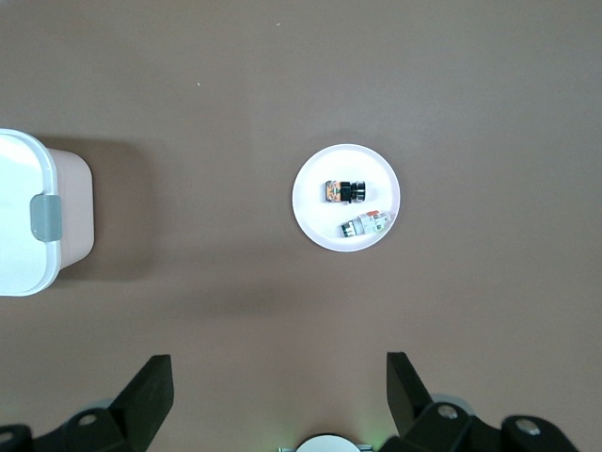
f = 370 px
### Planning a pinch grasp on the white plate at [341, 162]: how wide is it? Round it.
19 centimeters

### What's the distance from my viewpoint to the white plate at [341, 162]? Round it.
63 centimeters

